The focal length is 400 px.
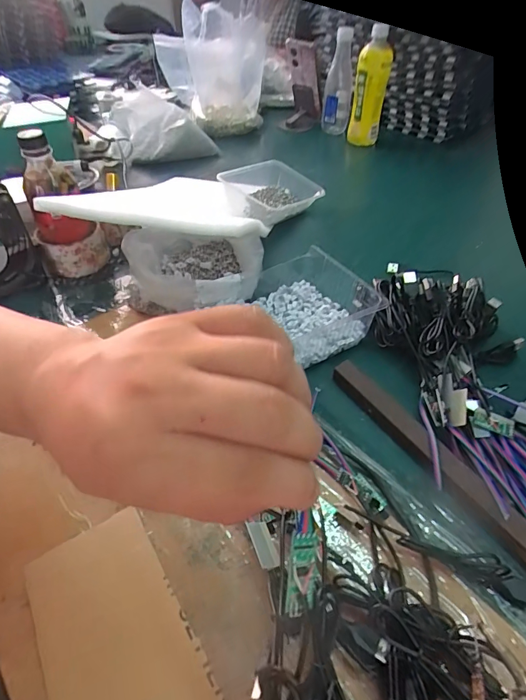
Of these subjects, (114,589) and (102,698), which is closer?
(102,698)

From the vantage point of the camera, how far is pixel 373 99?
0.771 meters

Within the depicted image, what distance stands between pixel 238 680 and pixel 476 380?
297 millimetres

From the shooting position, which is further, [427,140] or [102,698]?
[427,140]

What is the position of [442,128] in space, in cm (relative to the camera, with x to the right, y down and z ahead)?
(36.9, -45.7, 81.7)

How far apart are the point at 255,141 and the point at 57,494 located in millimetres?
812

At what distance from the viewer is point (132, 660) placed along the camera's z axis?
0.252 metres

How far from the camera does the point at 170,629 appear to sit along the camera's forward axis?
261 millimetres

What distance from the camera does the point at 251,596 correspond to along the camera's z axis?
27.6 cm

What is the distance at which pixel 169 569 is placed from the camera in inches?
11.34

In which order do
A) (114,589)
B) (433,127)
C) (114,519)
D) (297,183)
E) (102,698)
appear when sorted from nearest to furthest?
(102,698) → (114,589) → (114,519) → (297,183) → (433,127)

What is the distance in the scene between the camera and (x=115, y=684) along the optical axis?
244 millimetres

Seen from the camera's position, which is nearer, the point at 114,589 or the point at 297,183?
the point at 114,589

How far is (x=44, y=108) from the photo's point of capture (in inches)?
27.21

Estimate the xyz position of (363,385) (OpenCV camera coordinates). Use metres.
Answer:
(0.099, 0.035, 0.391)

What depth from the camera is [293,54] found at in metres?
0.807

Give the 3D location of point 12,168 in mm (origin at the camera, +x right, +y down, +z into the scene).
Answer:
(-439, -319, 695)

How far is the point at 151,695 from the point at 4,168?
0.808 m

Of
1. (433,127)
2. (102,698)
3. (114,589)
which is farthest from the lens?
(433,127)

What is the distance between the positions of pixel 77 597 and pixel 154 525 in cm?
6.6

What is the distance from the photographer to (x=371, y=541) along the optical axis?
303 millimetres

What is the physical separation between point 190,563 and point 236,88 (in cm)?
93.0
